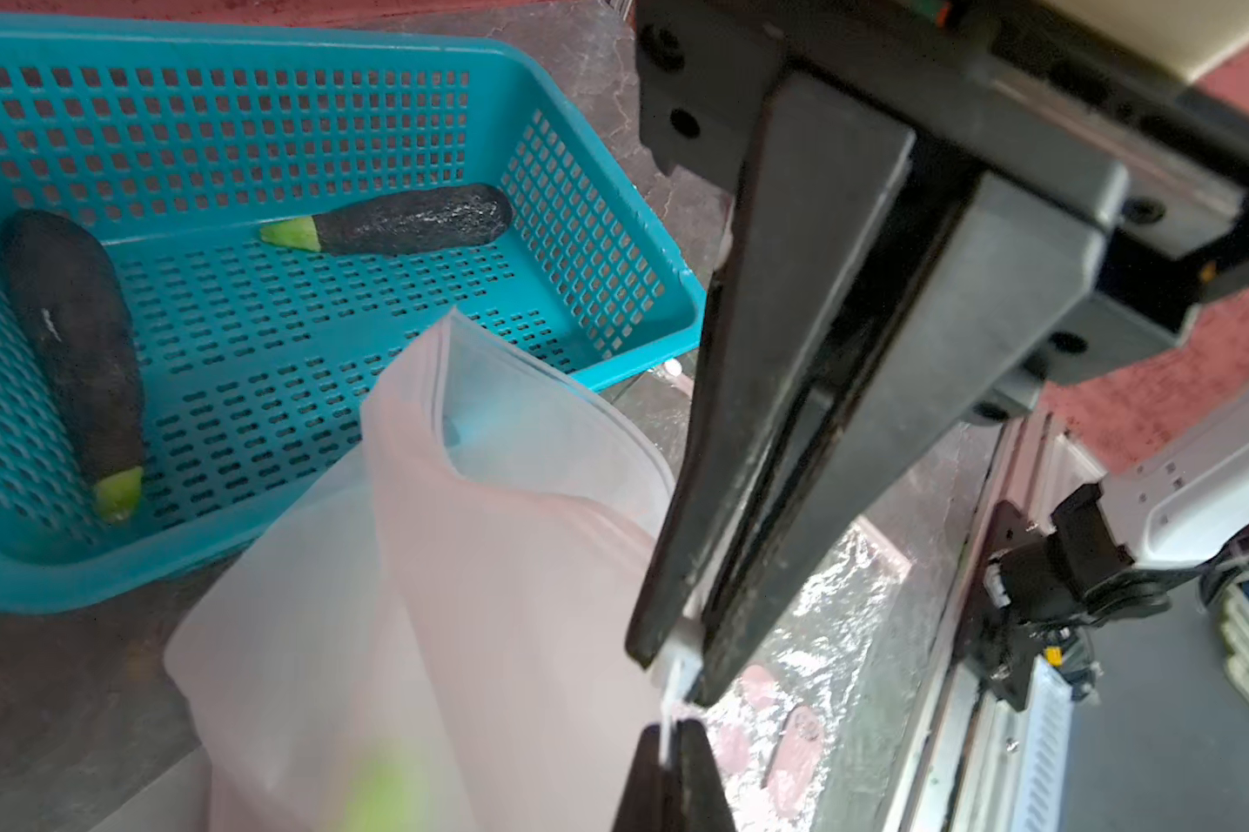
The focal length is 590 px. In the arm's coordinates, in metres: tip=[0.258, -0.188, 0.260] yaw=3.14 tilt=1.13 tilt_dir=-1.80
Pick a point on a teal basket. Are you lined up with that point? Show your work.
Teal basket: at (183, 134)
Spot straight below the gripper: (449, 823)
Gap right in the image ≈ -0.215 m
Gap up in the image ≈ 0.299 m
Image right, in the arm's axes = (cos(yaw), sin(yaw)) = (cos(3.14), sin(3.14)) = (-1.000, 0.002)
Image up, in the arm's axes = (-sin(yaw), cos(yaw)) = (-0.002, -1.000)
Move = gap right × image right + gap up × image up = -0.215 × (-1.000, 0.002) + 0.299 × (-0.002, -1.000) = (0.214, -0.299) m
Target = tip + move = (0.258, -0.188) + (0.214, -0.299) = (0.472, -0.487) m
Distance to move = √(0.214² + (-0.299)²) = 0.368 m
Lined up (within 0.02 m)? 0.368 ≥ 0.02, so no
